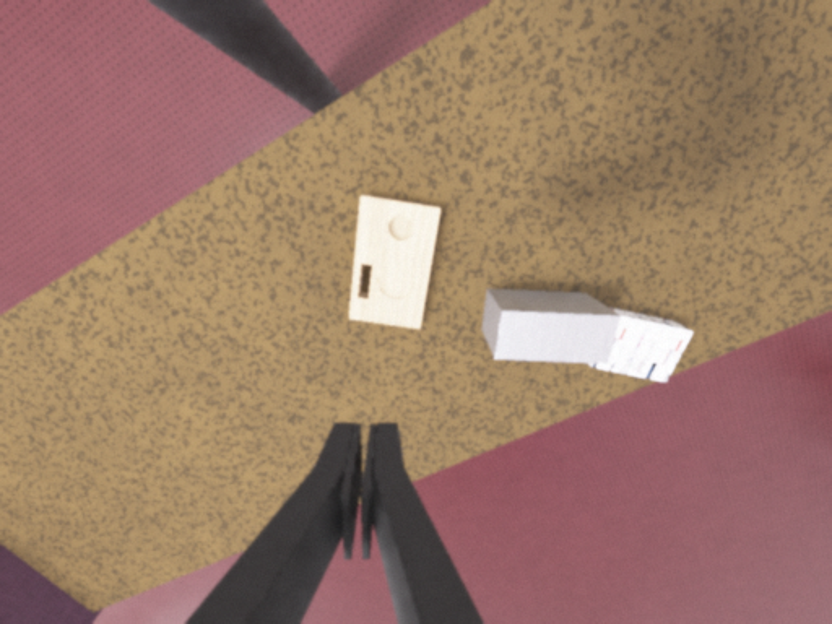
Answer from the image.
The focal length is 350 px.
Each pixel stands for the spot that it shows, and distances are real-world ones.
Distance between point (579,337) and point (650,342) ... 12.7cm
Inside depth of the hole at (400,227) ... 0.9cm
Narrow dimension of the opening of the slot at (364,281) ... 1.3cm
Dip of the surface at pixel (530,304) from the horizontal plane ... 89 deg
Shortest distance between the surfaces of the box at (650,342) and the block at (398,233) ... 22.3cm
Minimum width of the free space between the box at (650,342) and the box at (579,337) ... 1.7cm
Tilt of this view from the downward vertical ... 20 deg
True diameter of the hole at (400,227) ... 2.8cm
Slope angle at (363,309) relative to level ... 0 deg
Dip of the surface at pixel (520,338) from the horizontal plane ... 0 deg
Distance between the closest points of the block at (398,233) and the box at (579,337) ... 7.7cm
